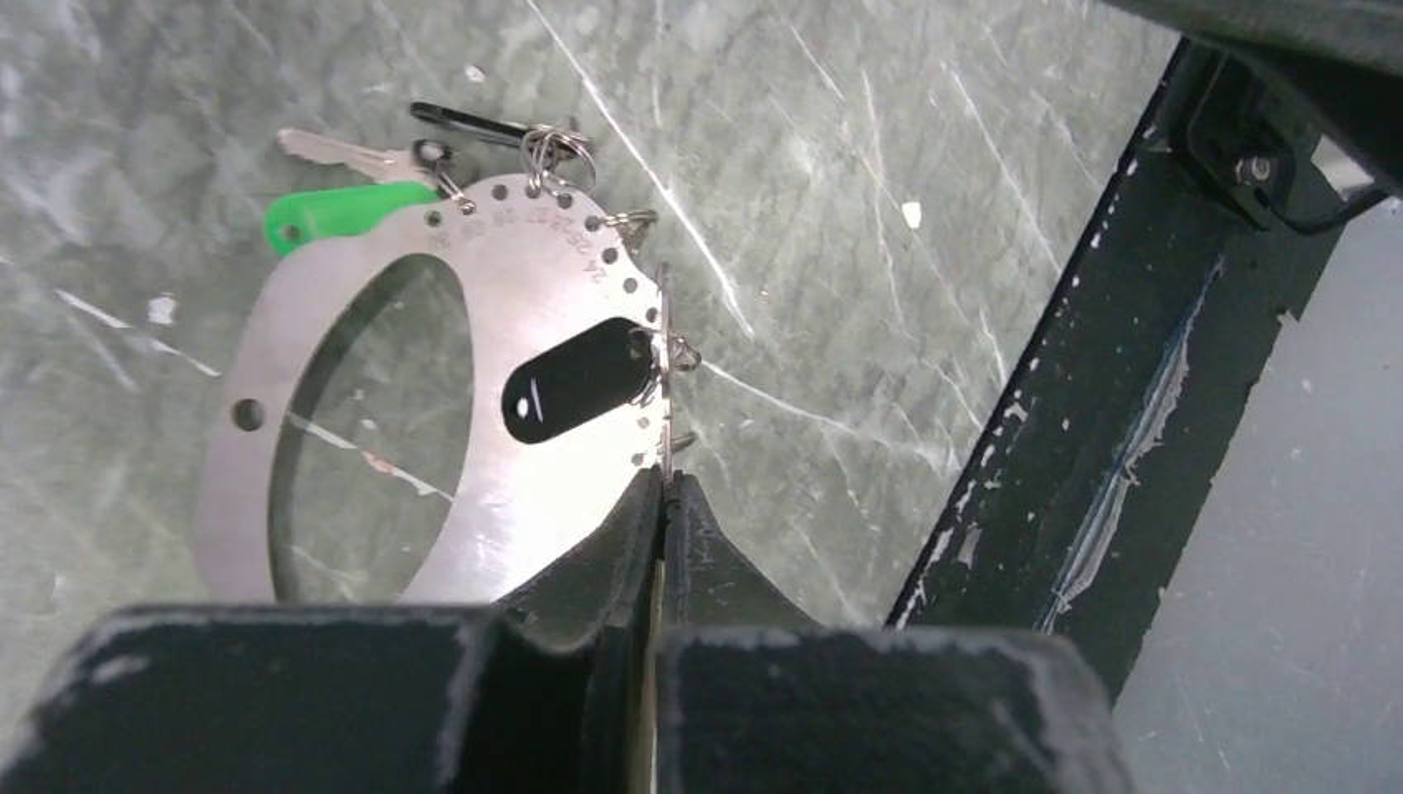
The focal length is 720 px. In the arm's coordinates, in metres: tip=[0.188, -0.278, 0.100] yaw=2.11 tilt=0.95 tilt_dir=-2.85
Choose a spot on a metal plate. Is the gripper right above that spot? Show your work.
Metal plate: at (518, 248)
Where the gripper would land: (604, 464)
Error right in the picture ~ -0.027 m
Error up in the picture ~ 0.063 m
Picture right, in the arm's axes = (cos(yaw), sin(yaw)) = (cos(2.11), sin(2.11)) = (-0.513, 0.858)
Picture up, in the arm's axes = (-sin(yaw), cos(yaw)) = (-0.858, -0.513)
Move = error right * picture right + error up * picture up = -0.027 * (-0.513, 0.858) + 0.063 * (-0.858, -0.513) = (-0.040, -0.055) m
New position = tip + move = (0.188, -0.278) + (-0.040, -0.055) = (0.148, -0.333) m
Length of the move = sqrt((-0.040)**2 + (-0.055)**2) = 0.068 m
Lined up (within 0.02 m)? 0.068 >= 0.02, so no
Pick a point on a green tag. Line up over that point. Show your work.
Green tag: at (308, 215)
Where the gripper would land: (604, 464)
Error right in the picture ~ -0.082 m
Error up in the picture ~ 0.069 m
Picture right, in the arm's axes = (cos(yaw), sin(yaw)) = (cos(2.11), sin(2.11)) = (-0.513, 0.858)
Picture up, in the arm's axes = (-sin(yaw), cos(yaw)) = (-0.858, -0.513)
Move = error right * picture right + error up * picture up = -0.082 * (-0.513, 0.858) + 0.069 * (-0.858, -0.513) = (-0.017, -0.106) m
New position = tip + move = (0.188, -0.278) + (-0.017, -0.106) = (0.171, -0.384) m
Length of the move = sqrt((-0.017)**2 + (-0.106)**2) = 0.107 m
Lined up to begin with (within 0.02 m)? 0.107 >= 0.02, so no
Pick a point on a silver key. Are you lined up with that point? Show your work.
Silver key: at (387, 166)
Where the gripper would land: (604, 464)
Error right in the picture ~ -0.064 m
Error up in the picture ~ 0.088 m
Picture right, in the arm's axes = (cos(yaw), sin(yaw)) = (cos(2.11), sin(2.11)) = (-0.513, 0.858)
Picture up, in the arm's axes = (-sin(yaw), cos(yaw)) = (-0.858, -0.513)
Move = error right * picture right + error up * picture up = -0.064 * (-0.513, 0.858) + 0.088 * (-0.858, -0.513) = (-0.043, -0.100) m
New position = tip + move = (0.188, -0.278) + (-0.043, -0.100) = (0.145, -0.378) m
Length of the move = sqrt((-0.043)**2 + (-0.100)**2) = 0.109 m
Lined up (within 0.02 m)? 0.109 >= 0.02, so no
